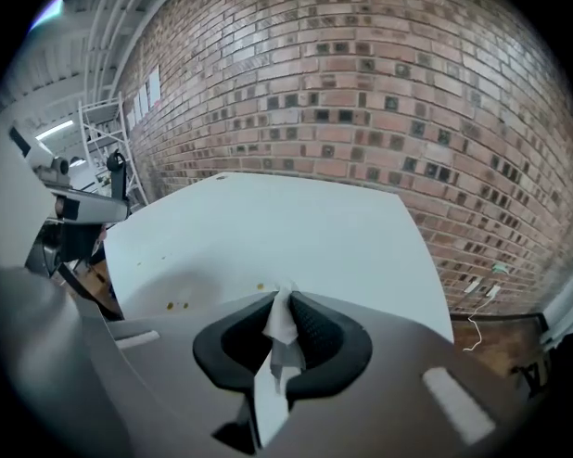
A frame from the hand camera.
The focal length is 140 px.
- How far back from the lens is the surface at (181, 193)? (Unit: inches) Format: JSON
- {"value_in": 17.8}
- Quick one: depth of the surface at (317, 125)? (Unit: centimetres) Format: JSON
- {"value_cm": 40.6}
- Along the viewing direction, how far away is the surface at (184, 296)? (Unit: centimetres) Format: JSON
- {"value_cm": 14.7}
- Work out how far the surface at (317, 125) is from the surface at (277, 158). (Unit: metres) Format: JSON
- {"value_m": 0.202}
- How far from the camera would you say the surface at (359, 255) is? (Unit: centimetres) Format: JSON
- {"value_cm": 20.3}
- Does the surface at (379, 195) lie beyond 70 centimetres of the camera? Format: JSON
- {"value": false}
